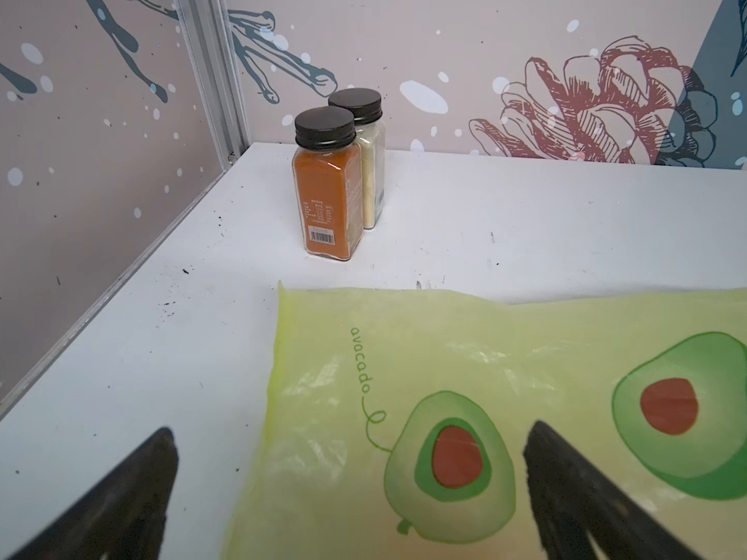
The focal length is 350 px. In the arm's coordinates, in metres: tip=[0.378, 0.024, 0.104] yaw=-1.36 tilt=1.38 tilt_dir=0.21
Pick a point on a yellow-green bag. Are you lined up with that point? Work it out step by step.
Yellow-green bag: pixel (685, 387)
Going straight down, the gripper lands at: (352, 546)
Error right in the image ≈ 0.193 m
Error up in the image ≈ 0.064 m
Image right, in the arm's axes = (cos(yaw), sin(yaw)) = (cos(-1.36), sin(-1.36)) = (0.209, -0.978)
Image up, in the arm's axes = (-sin(yaw), cos(yaw)) = (0.978, 0.209)
Move = error right × image right + error up × image up = 0.193 × (0.209, -0.978) + 0.064 × (0.978, 0.209) = (0.103, -0.175) m
New position = tip + move = (0.378, 0.024) + (0.103, -0.175) = (0.481, -0.151) m
Distance to move = √(0.103² + (-0.175)²) = 0.203 m
Lined up (within 0.02 m)? 0.203 ≥ 0.02, so no
